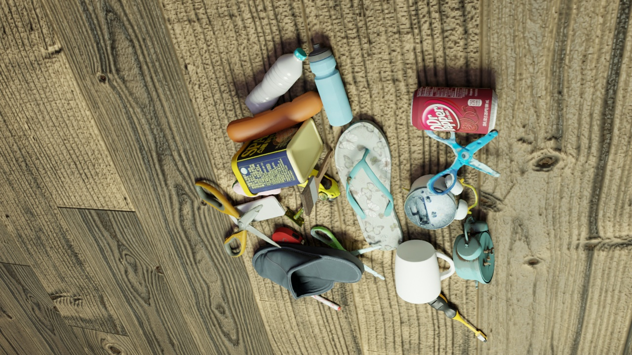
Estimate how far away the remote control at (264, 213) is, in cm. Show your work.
Edge pixels: (240, 213), (280, 204)
Real size across the view ~ 8.3 cm
Apparent size = sqrt((280 - 240)**2 + (213 - 204)**2) = 41 px
Focal length ~ 450 px
Depth = focal length * real size / apparent size = 450 * 8.3 / 41 = 91.1 cm
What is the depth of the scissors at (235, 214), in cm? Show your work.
Edge pixels: (195, 182), (280, 247)
Real size across the view ~ 21.8 cm
Apparent size = sqrt((280 - 195)**2 + (247 - 182)**2) = 107 px
Depth = focal length * real size / apparent size = 450 * 21.8 / 107 = 91.7 cm
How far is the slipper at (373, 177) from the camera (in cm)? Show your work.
Edge pixels: (362, 120), (381, 250)
Real size across the view ~ 22.8 cm
Apparent size = sqrt((381 - 362)**2 + (250 - 120)**2) = 131 px
Depth = focal length * real size / apparent size = 450 * 22.8 / 131 = 78.3 cm
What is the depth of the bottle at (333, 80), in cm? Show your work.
Edge pixels: (316, 43), (342, 125)
Real size across the view ~ 13.4 cm
Apparent size = sqrt((342 - 316)**2 + (125 - 43)**2) = 86 px
Depth = focal length * real size / apparent size = 450 * 13.4 / 86 = 70.1 cm
